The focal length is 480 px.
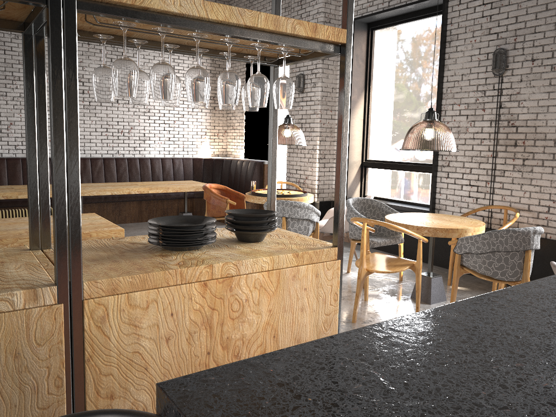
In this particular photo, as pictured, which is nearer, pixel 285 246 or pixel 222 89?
pixel 222 89

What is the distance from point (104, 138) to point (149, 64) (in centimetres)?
171

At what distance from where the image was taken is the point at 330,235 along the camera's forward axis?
21.3 feet

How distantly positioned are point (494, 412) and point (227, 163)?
8.94 metres

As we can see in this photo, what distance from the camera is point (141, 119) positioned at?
9482 millimetres

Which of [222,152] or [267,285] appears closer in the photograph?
[267,285]

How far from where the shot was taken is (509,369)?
3.23 ft

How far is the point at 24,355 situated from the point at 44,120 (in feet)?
3.20

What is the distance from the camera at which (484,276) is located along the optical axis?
3982 millimetres

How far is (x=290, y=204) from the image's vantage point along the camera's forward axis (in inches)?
199

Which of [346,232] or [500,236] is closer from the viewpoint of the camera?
[500,236]

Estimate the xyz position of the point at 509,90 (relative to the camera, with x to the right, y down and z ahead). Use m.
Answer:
(2.53, -1.18, 5.28)

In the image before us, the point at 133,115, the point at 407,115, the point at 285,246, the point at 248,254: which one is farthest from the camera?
the point at 133,115

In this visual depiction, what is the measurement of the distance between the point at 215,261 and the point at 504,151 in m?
4.47

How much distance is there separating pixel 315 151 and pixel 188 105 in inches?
145

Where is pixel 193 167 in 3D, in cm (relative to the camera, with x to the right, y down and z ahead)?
(-169, -62, 965)

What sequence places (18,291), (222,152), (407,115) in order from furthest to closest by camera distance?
(222,152) → (407,115) → (18,291)

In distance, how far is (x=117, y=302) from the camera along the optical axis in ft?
5.55

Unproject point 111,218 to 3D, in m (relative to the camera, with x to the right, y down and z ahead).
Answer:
(-2.90, 0.34, 8.38)

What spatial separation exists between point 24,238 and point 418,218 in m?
3.49

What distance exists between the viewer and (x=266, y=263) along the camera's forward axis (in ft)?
6.71

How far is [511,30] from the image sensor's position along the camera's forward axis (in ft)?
17.2

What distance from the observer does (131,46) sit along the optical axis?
7.11 feet
